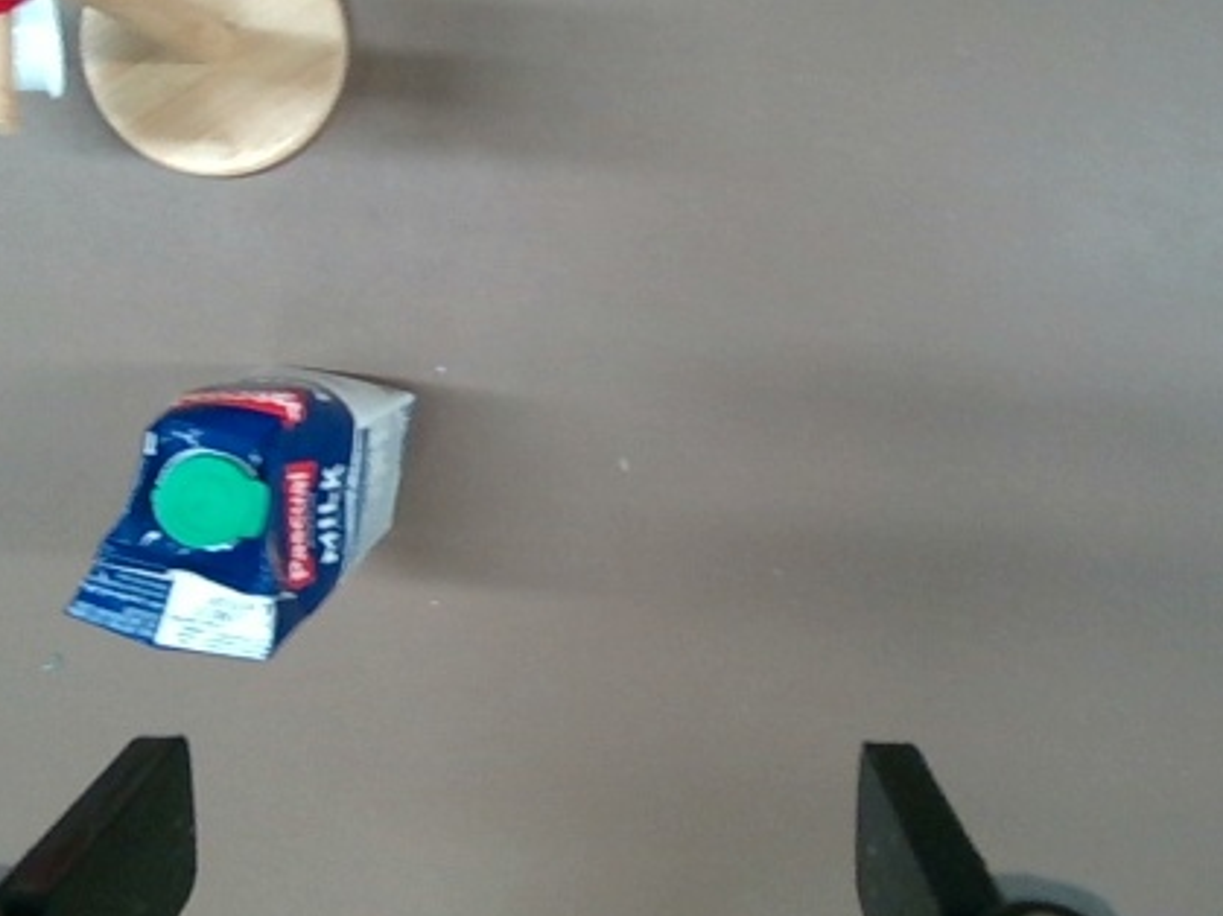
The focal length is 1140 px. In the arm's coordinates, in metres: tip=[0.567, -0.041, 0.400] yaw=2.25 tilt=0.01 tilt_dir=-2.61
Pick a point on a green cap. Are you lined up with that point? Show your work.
Green cap: at (208, 494)
Going straight down, the gripper lands at: (575, 446)
Gap right in the picture ≈ -0.117 m
Gap up in the picture ≈ 0.012 m (as if seen from straight overhead; perspective puts the point's pixel below the landing spot)
Picture right, in the arm's axes = (cos(yaw), sin(yaw)) = (cos(2.25), sin(2.25)) = (-0.628, 0.778)
Picture up, in the arm's axes = (-sin(yaw), cos(yaw)) = (-0.778, -0.628)
Move = gap right · picture right + gap up · picture up = -0.117 · (-0.628, 0.778) + 0.012 · (-0.778, -0.628) = (0.064, -0.099) m
Target = tip + move = (0.567, -0.041) + (0.064, -0.099) = (0.631, -0.140) m
Distance to move = √(0.064² + (-0.099)²) = 0.118 m
Lined up (within 0.02 m)? 0.118 ≥ 0.02, so no
